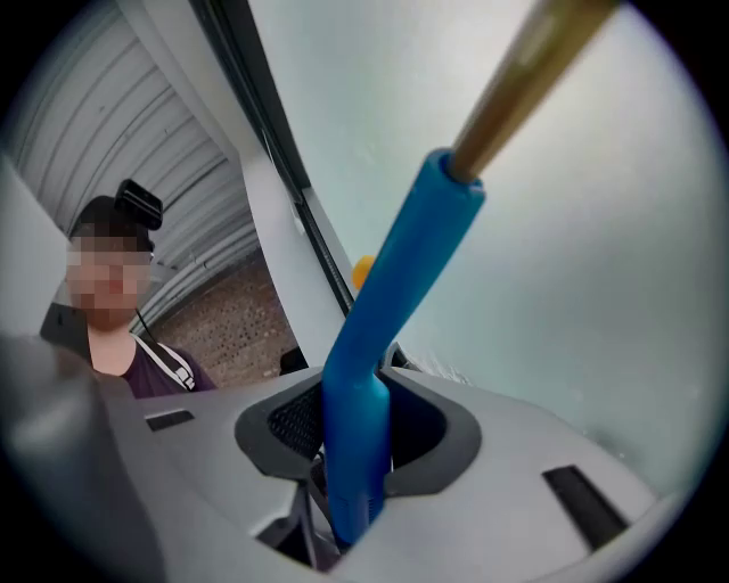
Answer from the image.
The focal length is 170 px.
Looking through the camera, the blue handle at [375, 341] is about 7 cm away.
The camera is separated from pixel [295, 295] by 73 cm.
Pixel [259, 399] is at a depth of 6 cm.
Pixel [212, 314] is at a depth of 174 cm.
Depth-wise, of pixel [294, 399] and pixel [308, 359], the nearer is pixel [294, 399].
The straight-line distance between the blue handle at [375, 341] and pixel [387, 387] is 4 cm.
The Euclidean distance from pixel [294, 399] to pixel [308, 359] measures 71 cm.
